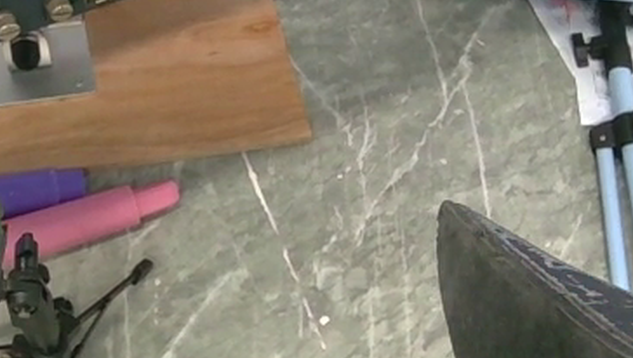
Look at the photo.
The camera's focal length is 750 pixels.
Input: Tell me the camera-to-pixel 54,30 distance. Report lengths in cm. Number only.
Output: 61.7
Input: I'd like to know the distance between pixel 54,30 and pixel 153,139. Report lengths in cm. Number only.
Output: 13.4
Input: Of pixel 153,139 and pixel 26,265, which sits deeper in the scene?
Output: pixel 153,139
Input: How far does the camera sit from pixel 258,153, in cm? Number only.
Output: 62.4
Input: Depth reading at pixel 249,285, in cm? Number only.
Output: 57.4
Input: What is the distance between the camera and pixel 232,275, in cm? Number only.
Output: 57.5
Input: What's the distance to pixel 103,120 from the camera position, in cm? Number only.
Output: 59.3
